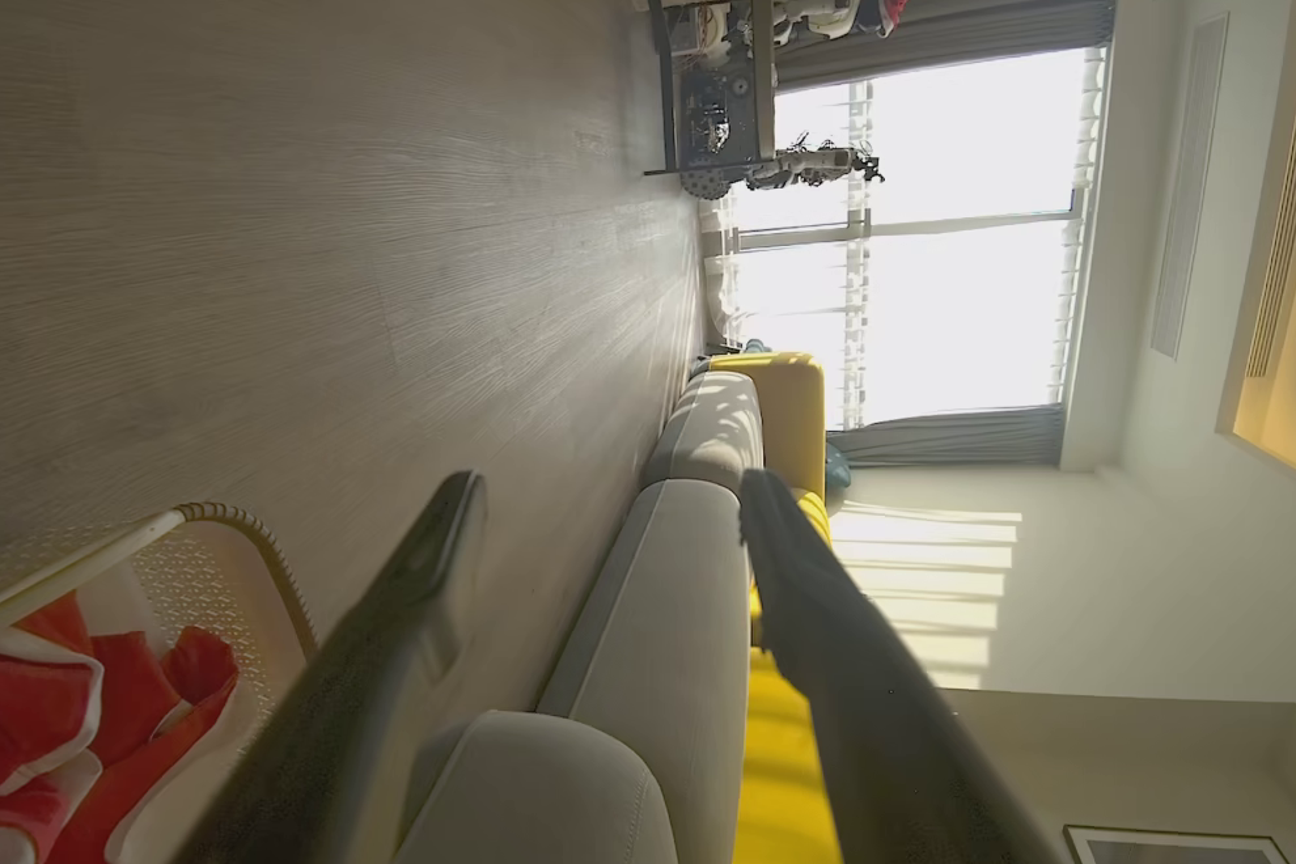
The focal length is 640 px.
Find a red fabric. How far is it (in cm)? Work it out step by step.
Position in the image: (142, 698)
Edges: (134, 750), (137, 632)
Span in pixels = √((137 - 134)² + (750 - 632)²) = 118 px
Actual span ≈ 6.5 cm
Distance from the camera = focal length · actual span / span in pixels = 640 · 6.5 / 118 = 35.3 cm
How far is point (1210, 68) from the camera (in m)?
2.821
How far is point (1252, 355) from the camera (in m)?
2.696
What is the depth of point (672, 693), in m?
1.067
